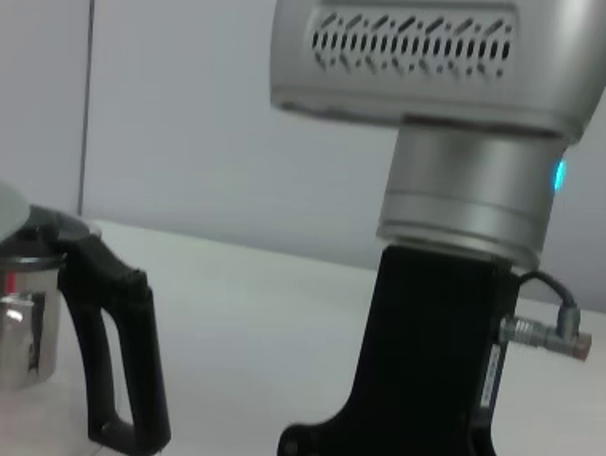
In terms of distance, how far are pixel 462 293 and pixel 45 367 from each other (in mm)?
263

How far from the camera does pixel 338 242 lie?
0.875m

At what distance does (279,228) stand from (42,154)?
219 mm

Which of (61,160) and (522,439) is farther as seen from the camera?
(61,160)

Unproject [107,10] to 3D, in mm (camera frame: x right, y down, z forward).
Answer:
(-171, -191, 845)

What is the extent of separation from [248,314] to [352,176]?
7.62 inches

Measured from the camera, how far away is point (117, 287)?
444mm

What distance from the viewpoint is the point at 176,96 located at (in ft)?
2.819

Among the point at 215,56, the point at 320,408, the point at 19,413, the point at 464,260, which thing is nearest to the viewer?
the point at 464,260

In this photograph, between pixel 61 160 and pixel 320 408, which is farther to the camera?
pixel 61 160

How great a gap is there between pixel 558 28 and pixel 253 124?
0.591 m

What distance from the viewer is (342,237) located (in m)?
0.874

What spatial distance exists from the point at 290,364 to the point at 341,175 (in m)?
0.254

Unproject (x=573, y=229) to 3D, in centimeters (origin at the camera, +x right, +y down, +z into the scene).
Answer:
(22.6, 0.1, 84.0)

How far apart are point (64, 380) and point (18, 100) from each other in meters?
0.309

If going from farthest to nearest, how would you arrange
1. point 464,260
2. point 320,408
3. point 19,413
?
1. point 320,408
2. point 19,413
3. point 464,260

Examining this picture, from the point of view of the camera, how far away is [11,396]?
1.632ft

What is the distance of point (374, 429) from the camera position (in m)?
0.316

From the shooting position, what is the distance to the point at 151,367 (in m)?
0.457

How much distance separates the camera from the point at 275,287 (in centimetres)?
78.5

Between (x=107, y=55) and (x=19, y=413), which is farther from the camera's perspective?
(x=107, y=55)

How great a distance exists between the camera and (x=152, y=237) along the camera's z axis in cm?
86.8

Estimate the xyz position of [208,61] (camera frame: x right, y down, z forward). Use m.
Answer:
(-0.082, -0.146, 0.846)
